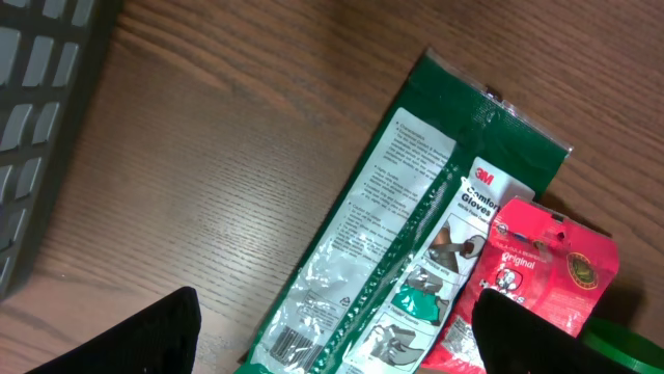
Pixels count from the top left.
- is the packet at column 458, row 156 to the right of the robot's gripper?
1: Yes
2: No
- 1
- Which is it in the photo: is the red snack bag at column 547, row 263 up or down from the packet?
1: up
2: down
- 2
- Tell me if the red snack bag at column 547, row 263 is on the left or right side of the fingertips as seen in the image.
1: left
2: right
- 2
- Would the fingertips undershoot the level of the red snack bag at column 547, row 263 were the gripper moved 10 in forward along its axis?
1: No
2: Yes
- 1
